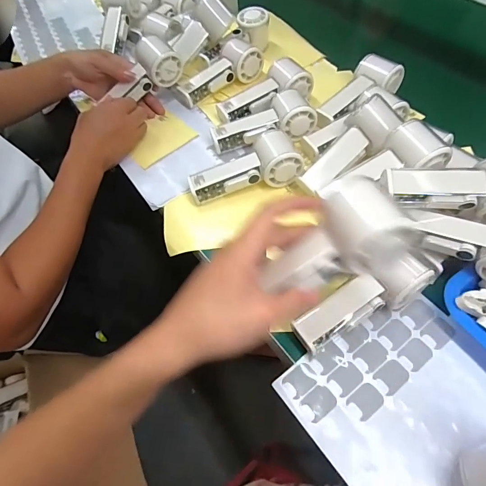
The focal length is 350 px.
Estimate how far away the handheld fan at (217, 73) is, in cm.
59.7
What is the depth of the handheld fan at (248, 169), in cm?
47.5
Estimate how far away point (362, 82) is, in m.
0.522
